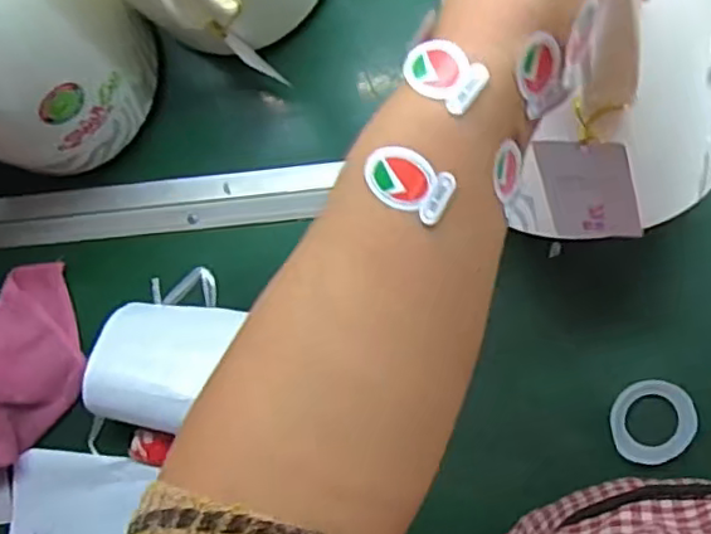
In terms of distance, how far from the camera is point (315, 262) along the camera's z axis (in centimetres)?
25.8

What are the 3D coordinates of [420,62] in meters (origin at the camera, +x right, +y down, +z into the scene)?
(0.024, -0.069, 0.252)

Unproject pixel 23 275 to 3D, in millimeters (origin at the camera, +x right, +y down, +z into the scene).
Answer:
(-256, 8, 613)

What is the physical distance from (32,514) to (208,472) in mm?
436

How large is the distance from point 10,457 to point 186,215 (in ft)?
0.768

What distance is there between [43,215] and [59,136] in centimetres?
9.7

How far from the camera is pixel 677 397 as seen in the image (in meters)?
0.493

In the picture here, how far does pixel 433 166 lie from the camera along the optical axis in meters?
0.246

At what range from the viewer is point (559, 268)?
1.749 feet

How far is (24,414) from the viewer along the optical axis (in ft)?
1.994

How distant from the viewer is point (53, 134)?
0.555 m

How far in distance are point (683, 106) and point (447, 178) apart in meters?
0.206

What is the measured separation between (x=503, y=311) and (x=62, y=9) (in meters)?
0.361

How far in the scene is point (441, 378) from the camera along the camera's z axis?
10.56 inches

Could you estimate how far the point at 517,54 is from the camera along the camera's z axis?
241mm

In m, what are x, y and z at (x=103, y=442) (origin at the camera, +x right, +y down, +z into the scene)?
(-0.196, 0.141, 0.605)

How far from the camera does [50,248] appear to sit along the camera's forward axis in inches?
24.45

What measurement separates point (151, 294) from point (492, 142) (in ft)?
1.319
